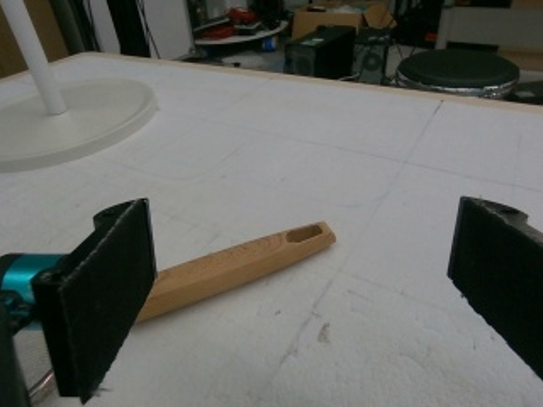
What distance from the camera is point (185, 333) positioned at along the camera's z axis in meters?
0.18

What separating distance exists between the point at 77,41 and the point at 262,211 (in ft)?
4.92

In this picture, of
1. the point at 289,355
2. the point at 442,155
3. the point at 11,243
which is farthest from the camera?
the point at 442,155

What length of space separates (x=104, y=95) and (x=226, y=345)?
1.212ft

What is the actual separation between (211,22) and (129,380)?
10.378ft

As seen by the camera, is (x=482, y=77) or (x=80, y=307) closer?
(x=80, y=307)

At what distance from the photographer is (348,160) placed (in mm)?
295

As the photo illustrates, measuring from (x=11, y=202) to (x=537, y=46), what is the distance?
6.538 ft

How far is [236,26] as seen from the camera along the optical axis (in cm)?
288.7

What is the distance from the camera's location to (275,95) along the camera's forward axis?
0.42 metres

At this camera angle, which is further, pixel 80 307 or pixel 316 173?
pixel 316 173

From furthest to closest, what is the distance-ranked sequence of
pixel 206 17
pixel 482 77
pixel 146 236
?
pixel 206 17 → pixel 482 77 → pixel 146 236

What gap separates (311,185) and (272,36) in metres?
2.98

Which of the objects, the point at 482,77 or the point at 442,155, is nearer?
the point at 442,155

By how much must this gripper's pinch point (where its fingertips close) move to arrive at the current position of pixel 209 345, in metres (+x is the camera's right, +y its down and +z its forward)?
(-0.035, 0.060, 0.060)

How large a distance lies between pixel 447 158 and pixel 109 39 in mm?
1518

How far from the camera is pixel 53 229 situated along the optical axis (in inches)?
9.91

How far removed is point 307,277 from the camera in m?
0.20

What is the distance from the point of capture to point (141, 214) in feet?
0.31

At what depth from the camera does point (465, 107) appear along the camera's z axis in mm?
355

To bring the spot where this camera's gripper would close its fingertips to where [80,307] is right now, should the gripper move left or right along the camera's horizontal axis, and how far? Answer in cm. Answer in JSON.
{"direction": "left", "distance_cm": 4.0}

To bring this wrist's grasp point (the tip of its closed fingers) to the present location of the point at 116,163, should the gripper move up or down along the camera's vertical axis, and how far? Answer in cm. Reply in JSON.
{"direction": "up", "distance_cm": 4.1}

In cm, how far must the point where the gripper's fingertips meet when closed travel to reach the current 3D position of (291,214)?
13.4

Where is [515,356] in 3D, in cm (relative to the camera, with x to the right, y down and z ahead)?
(10.3, 6.5, 15.8)

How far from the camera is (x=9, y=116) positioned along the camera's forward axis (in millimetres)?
404

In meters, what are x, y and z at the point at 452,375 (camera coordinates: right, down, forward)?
(0.075, 0.072, 0.154)

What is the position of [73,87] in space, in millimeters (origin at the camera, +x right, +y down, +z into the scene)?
(-257, -151, 471)
